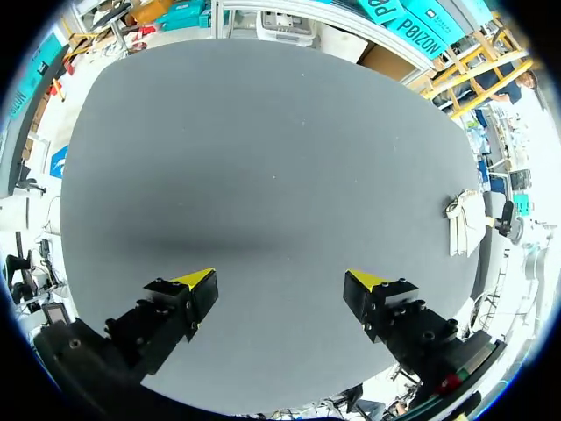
(1) What distance is the surface at (375, 195) from the camera at?
Solution: It's roughly 26 centimeters from the lens.
(2) Need depth of the surface at (154, 192) from the camera.
Solution: Close to 19 centimeters.
(3) what depth is the surface at (135, 225) at
Solution: Depth: 18 centimeters.
(4) The surface at (198, 306) or the surface at (306, 301): which one is nearer the camera?
Solution: Should be the surface at (198, 306).
(5) What's the z-distance of the surface at (344, 229) from the camera?
Solution: I'd say 24 centimeters.
